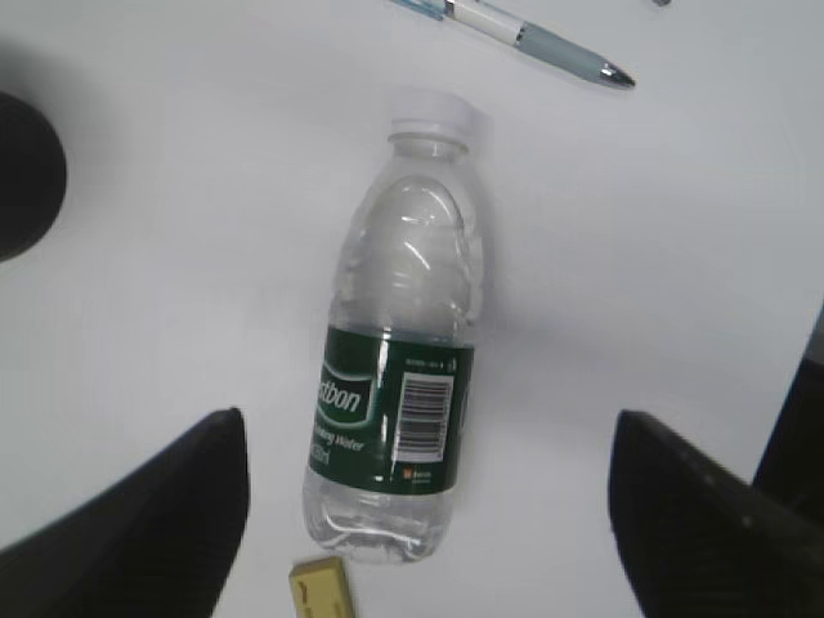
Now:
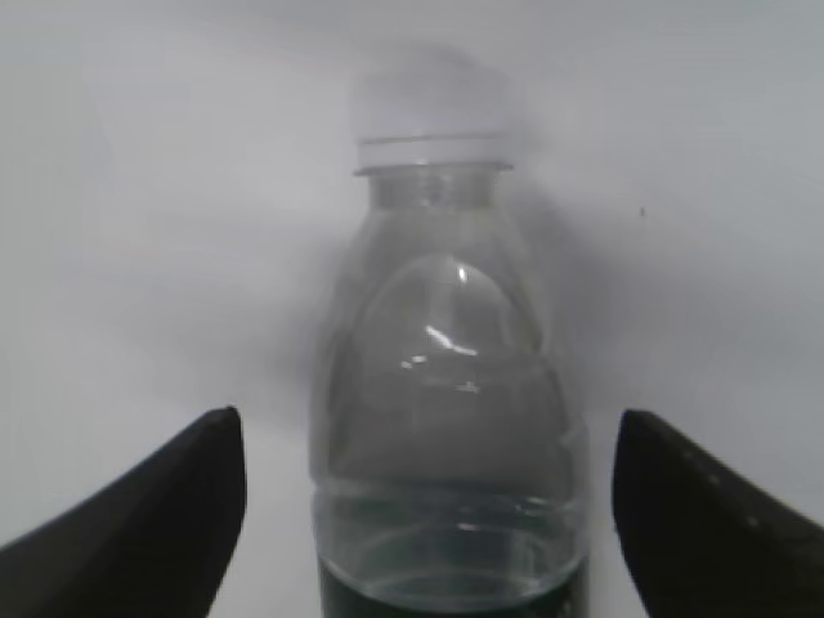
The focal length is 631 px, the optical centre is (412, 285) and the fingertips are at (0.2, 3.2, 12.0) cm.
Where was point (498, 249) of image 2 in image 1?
[452, 183]
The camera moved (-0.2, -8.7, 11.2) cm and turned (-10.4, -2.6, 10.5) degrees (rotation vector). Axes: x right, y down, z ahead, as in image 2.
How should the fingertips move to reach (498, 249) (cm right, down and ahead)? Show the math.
In image 1: (452, 183)
Lens distortion: small
Corrected for the turn = (452, 183) rotated by (10.4, 2.6, -10.5) degrees = (452, 52)
Shift in y = 52 − 249 = -197 px
Pixels from centre = 52 − 285 = -233 px
Depth = (focal length × move down − pixels from centre × move ahead) / shift = (631 × (-8.7) − (-233) × 11.2) / (-197) = (-5489.7 − (-2609.6)) / (-197) = -2880.1 / (-197) = 14.6 cm
Right of the camera = (x − centre x) × depth / focal length = (498 − 412) × 14.6 / 631 = 2.0 cm
Down from the camera = (y − centre y) × depth / focal length = (249 − 285) × 14.6 / 631 = -0.8 cm
Offset = (right, down, depth) − fingertips = (2.0, -0.8, 14.6) − (0.2, 3.2, 12.0) = (1.8, -4.0, 2.6) cm
If I closed now, would that point be between the fingertips? no
